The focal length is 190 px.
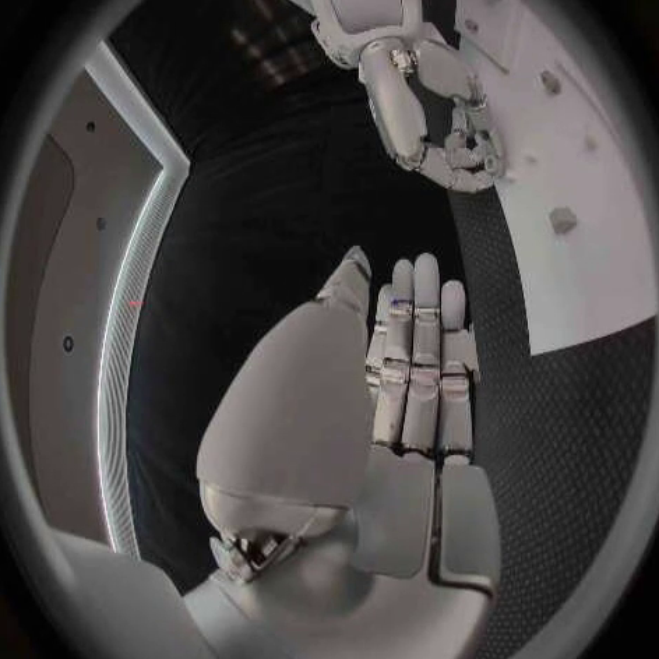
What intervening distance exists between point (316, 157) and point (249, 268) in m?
0.577

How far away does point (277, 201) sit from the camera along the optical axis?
815mm

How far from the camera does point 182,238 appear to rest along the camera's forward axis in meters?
0.959

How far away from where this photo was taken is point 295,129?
96.3 cm

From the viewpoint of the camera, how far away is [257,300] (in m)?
0.698

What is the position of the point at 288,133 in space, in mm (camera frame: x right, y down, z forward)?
(-274, -1023, 972)

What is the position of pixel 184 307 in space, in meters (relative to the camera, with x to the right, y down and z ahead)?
(-0.721, -0.087, 0.787)

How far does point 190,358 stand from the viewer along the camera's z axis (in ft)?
2.310

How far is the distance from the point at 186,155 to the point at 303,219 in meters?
1.393

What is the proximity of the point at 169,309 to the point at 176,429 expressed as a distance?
511mm

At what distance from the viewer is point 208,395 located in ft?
2.111

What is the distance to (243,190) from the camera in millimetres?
912

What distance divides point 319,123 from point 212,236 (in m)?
0.834

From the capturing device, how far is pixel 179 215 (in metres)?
1.056

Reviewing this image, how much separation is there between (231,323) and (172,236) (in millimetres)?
915

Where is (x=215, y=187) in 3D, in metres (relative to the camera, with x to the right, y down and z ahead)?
(-0.767, -0.760, 1.009)

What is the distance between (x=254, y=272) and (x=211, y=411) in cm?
47.4

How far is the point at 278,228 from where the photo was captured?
0.765 meters
